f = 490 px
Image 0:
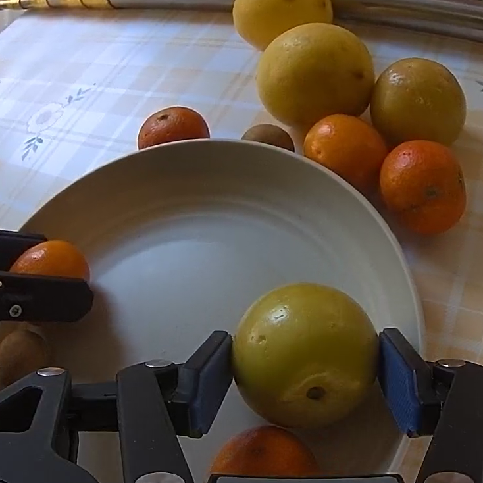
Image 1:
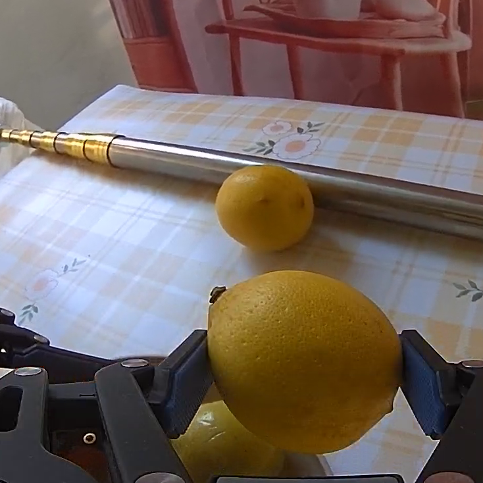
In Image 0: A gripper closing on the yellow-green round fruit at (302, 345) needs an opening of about 4 centimetres.
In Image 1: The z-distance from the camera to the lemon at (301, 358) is 11 centimetres.
